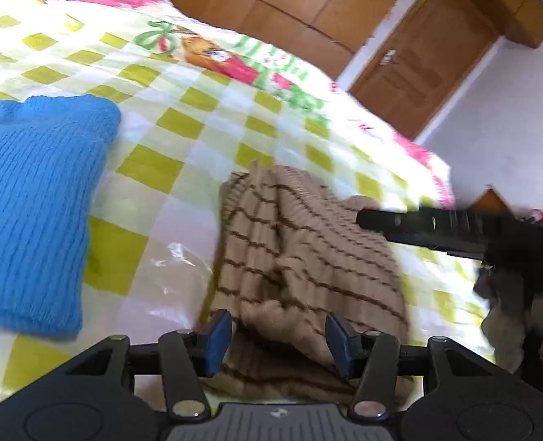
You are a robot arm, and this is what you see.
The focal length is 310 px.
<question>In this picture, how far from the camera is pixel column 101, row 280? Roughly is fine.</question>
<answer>7 in</answer>
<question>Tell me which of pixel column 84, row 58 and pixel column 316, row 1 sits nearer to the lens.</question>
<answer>pixel column 84, row 58</answer>
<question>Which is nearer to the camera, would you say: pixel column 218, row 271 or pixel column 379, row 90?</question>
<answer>pixel column 218, row 271</answer>
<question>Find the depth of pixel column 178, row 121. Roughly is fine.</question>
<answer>14 in</answer>
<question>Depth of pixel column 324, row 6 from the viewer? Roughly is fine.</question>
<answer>70 in</answer>
